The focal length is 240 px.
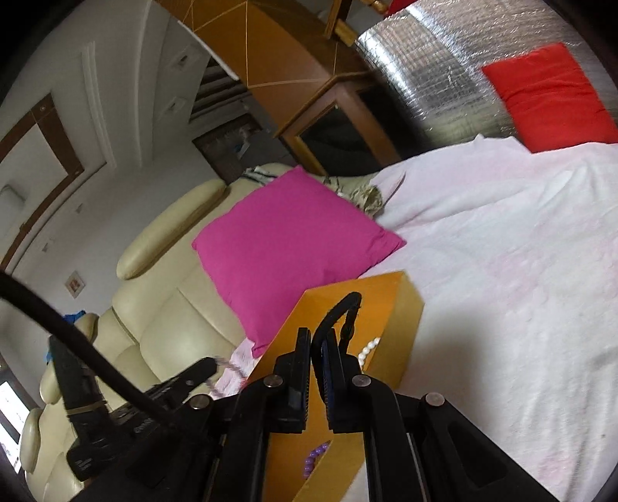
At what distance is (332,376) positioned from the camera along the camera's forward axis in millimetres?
83

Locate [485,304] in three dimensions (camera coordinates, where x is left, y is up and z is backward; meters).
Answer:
(-0.202, -0.037, -0.223)

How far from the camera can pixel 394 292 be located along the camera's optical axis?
300 mm

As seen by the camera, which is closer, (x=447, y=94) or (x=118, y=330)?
(x=447, y=94)

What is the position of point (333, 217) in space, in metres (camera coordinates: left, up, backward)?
(-0.045, 0.117, -0.499)

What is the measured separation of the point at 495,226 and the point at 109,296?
14.514ft

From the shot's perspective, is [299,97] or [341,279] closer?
[341,279]

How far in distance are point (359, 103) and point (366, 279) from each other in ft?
2.326

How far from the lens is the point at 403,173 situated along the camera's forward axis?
544 mm

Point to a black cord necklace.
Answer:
(339, 308)

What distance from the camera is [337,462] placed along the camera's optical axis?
15.7 centimetres

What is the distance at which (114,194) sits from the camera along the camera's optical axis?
9.344 ft

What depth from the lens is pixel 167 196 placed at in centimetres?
347.3

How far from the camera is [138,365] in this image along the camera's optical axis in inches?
23.18

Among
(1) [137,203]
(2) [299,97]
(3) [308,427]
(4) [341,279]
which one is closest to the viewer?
(3) [308,427]

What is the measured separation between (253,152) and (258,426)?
4.751 metres

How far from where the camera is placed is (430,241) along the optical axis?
407 millimetres

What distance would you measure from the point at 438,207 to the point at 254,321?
1.506 feet
